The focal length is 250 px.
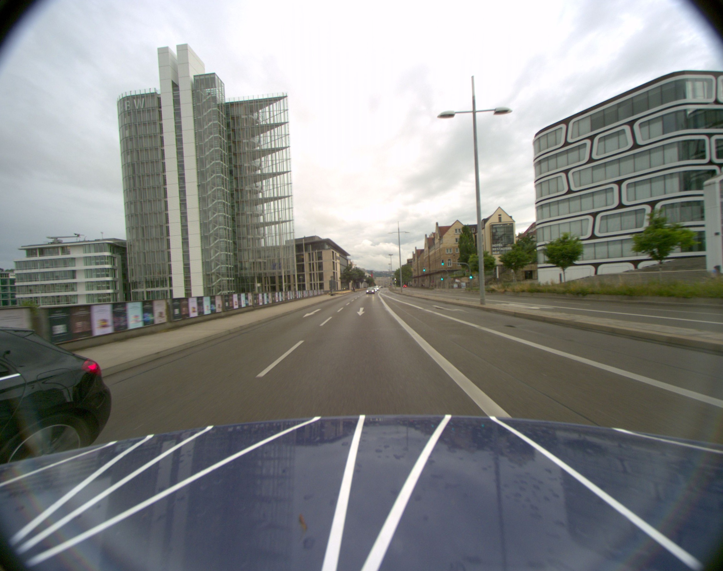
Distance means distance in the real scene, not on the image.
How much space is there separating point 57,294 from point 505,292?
11853 centimetres

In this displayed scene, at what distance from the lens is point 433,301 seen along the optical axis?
24.2 m

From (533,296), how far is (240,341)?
29056mm

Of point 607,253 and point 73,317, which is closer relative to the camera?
point 73,317

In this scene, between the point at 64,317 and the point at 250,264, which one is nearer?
the point at 64,317

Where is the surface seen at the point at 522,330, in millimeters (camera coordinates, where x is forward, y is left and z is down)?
(8942, -5602, 1470)

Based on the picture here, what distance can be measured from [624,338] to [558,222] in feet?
132

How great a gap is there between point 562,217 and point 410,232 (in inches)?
967

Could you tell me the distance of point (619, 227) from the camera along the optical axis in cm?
3353

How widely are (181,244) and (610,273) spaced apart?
3685 inches

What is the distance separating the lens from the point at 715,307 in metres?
13.4

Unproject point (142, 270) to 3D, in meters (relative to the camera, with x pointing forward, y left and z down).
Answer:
(74.31, 64.61, -5.18)

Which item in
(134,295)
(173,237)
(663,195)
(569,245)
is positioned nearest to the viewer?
(569,245)

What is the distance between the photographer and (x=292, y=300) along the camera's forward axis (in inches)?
1102

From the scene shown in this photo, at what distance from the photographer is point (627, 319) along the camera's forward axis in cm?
1077

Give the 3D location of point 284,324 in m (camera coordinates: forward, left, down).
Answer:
(12.08, 3.73, 1.72)

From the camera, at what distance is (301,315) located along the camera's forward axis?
15699 millimetres

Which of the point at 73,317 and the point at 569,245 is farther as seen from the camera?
the point at 569,245

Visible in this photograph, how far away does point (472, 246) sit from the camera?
222 feet

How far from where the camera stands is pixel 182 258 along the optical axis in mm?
72157

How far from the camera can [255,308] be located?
17.9 metres

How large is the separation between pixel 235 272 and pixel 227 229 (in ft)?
43.0

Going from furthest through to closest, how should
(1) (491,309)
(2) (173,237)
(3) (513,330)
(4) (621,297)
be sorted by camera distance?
1. (2) (173,237)
2. (4) (621,297)
3. (1) (491,309)
4. (3) (513,330)
